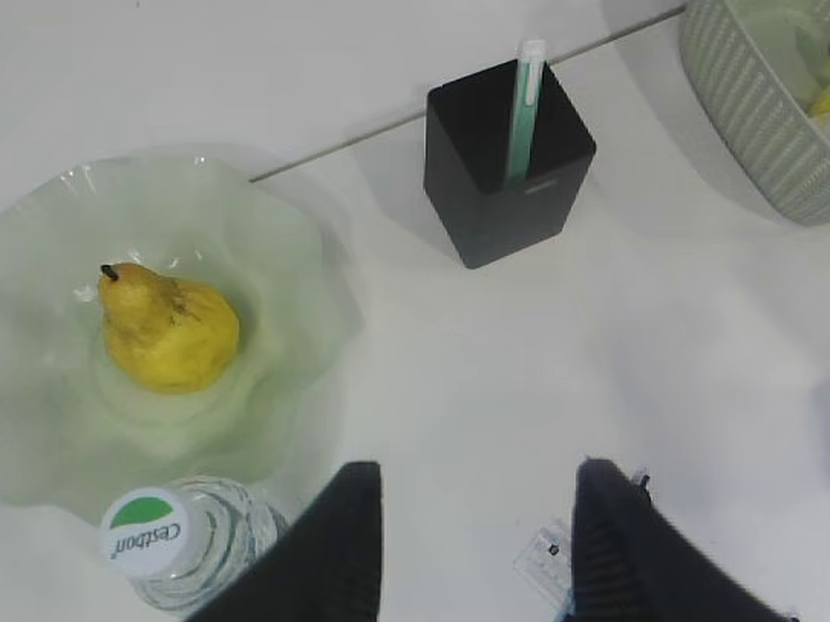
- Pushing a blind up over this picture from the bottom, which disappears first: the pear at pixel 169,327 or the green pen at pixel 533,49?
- the pear
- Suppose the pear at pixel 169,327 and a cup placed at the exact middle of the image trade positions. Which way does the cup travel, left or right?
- left
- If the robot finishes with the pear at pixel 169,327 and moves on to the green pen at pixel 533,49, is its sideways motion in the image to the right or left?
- right
